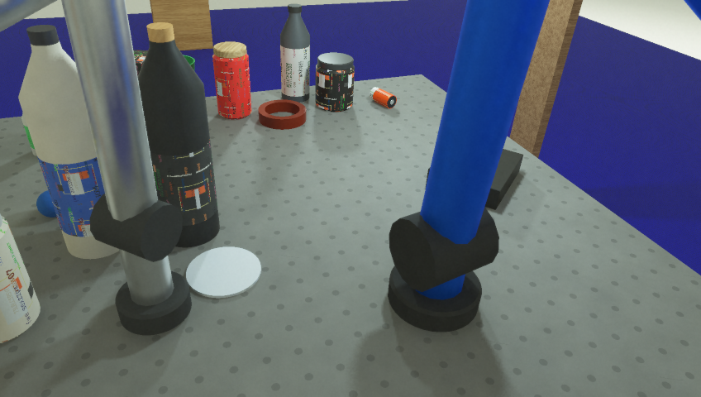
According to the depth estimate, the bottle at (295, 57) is 1168 millimeters from the camera.
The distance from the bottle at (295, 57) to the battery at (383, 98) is 220 millimeters.
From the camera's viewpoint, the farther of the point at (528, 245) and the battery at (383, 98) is the battery at (383, 98).
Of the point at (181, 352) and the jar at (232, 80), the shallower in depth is the point at (181, 352).
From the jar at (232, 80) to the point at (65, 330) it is 613 millimeters.
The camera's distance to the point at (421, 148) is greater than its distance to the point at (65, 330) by 436 millimeters.
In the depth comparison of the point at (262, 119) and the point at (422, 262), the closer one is the point at (422, 262).
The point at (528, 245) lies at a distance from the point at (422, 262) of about 283 millimeters.
